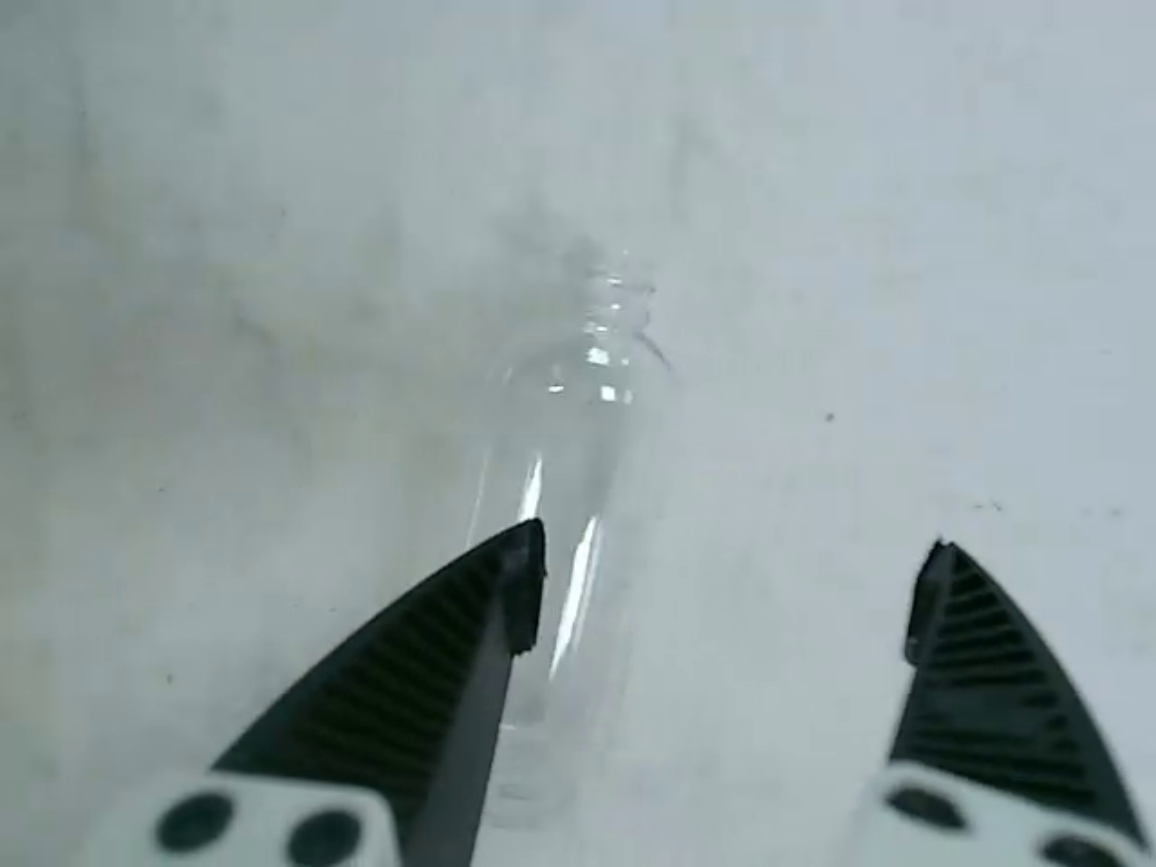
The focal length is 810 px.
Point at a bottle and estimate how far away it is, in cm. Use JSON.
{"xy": [580, 401], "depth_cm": 20.9}
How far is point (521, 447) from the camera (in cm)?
20.8
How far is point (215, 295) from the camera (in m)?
0.194
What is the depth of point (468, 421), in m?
0.205
